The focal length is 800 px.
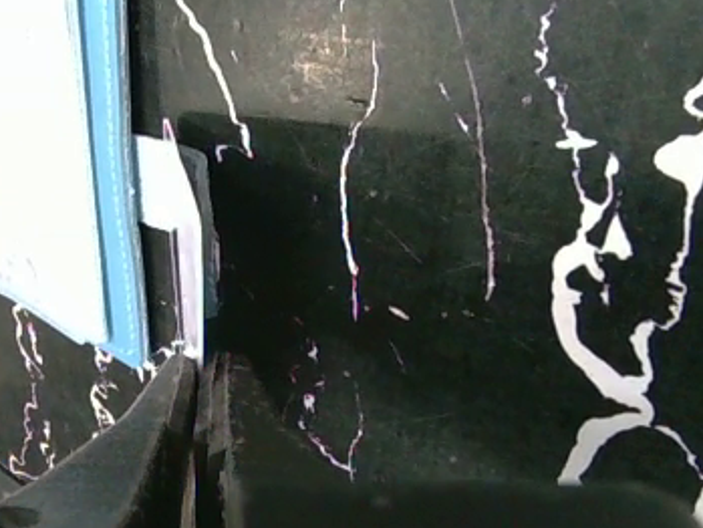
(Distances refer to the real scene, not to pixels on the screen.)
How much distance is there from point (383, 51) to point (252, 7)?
1.12 inches

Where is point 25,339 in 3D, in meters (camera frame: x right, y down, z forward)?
(-0.104, 0.024, 0.241)

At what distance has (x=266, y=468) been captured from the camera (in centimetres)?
8.9

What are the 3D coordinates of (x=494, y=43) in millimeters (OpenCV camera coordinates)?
(21, -33, 124)

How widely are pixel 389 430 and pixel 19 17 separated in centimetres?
12.4

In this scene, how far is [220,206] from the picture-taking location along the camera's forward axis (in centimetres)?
16.9

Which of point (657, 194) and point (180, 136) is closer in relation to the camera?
point (657, 194)

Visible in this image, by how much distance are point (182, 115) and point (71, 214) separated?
44 millimetres

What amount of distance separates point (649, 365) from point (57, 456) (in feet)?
0.66

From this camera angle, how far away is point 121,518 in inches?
2.78

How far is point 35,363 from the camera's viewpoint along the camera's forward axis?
0.24 m

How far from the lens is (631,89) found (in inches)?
4.55

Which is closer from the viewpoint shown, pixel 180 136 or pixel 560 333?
pixel 560 333

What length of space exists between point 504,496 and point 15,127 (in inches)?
7.13

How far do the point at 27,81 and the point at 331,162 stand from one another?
0.269ft

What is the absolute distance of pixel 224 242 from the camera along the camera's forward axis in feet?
0.56

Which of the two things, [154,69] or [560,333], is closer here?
[560,333]

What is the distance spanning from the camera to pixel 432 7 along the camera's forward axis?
0.416 feet

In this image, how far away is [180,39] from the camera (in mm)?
158

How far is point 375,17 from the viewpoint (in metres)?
0.13

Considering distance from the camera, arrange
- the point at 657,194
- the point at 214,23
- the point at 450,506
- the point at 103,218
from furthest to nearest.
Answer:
the point at 103,218
the point at 214,23
the point at 657,194
the point at 450,506

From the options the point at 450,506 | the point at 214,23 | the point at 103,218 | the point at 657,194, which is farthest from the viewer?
the point at 103,218

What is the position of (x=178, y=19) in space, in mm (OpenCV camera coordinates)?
(-35, -49, 156)
